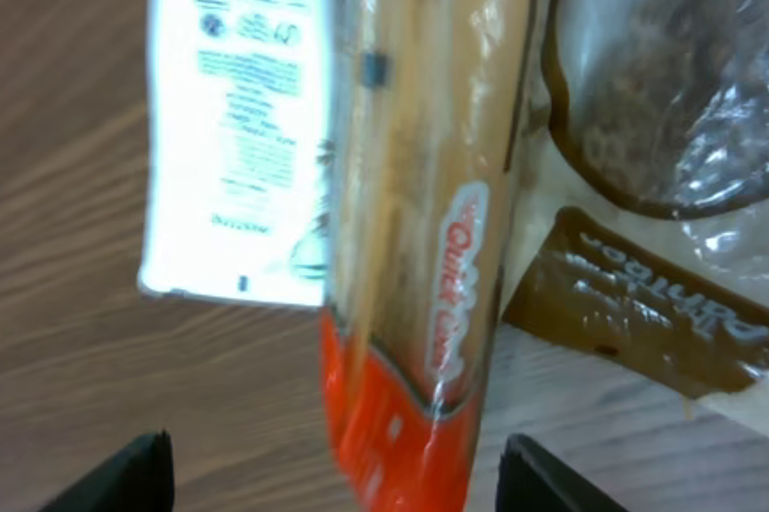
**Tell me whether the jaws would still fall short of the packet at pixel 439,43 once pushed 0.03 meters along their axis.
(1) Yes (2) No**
(1)

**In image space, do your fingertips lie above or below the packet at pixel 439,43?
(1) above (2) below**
(2)

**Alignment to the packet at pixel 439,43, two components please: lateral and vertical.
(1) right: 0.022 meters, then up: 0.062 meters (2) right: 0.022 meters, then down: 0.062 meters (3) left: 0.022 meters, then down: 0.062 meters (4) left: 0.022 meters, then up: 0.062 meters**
(1)

